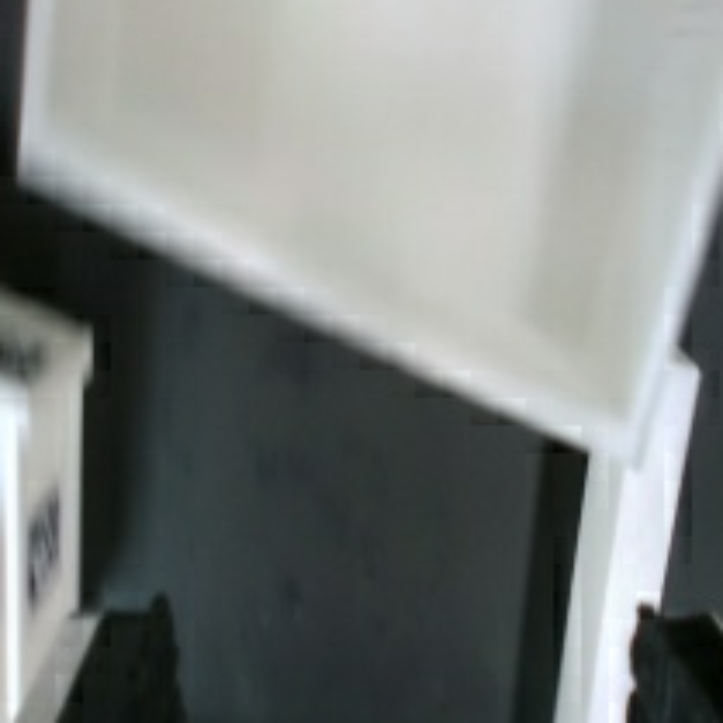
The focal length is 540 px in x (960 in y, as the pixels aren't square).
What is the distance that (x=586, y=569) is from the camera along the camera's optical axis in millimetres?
224

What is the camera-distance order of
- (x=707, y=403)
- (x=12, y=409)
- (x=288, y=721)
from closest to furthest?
(x=12, y=409)
(x=707, y=403)
(x=288, y=721)

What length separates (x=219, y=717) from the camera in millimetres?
257

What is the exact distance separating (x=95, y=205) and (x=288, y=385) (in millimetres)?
86

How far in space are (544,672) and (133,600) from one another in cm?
18.7

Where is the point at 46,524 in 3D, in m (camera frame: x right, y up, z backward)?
(-0.125, -0.036, -0.219)

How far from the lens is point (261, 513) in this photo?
23.9cm

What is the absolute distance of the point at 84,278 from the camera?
225 millimetres

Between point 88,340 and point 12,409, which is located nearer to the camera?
point 12,409

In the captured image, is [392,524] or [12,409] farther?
[392,524]

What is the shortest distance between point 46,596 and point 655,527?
0.781 ft

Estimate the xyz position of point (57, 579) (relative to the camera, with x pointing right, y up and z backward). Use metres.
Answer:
(-0.128, -0.052, -0.232)

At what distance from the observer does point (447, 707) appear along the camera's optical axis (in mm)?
251

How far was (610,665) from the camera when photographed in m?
0.211

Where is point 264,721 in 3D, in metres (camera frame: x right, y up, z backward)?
(-0.045, -0.095, -0.257)

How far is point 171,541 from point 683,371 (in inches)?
8.15

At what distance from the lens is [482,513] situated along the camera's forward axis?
9.22 inches

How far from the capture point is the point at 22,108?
0.215m

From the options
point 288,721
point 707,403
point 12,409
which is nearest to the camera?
point 12,409

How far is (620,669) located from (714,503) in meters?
0.059

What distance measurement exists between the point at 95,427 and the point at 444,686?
0.167 m

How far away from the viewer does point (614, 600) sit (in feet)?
0.675
